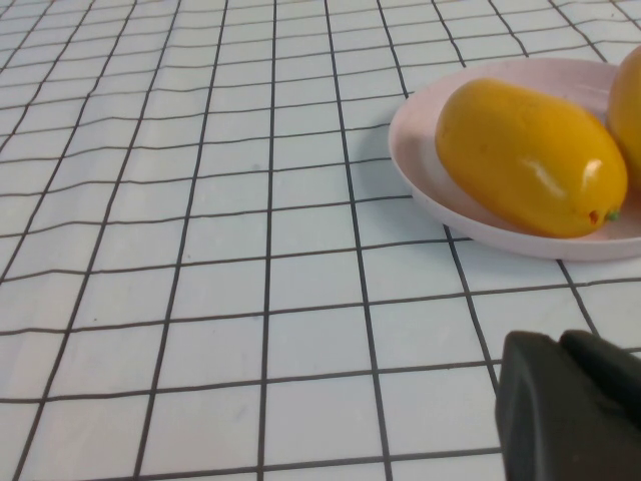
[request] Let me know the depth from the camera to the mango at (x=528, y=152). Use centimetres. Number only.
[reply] 28.5
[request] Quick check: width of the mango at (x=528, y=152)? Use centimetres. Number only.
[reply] 6.5
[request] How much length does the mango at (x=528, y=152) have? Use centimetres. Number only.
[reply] 10.8
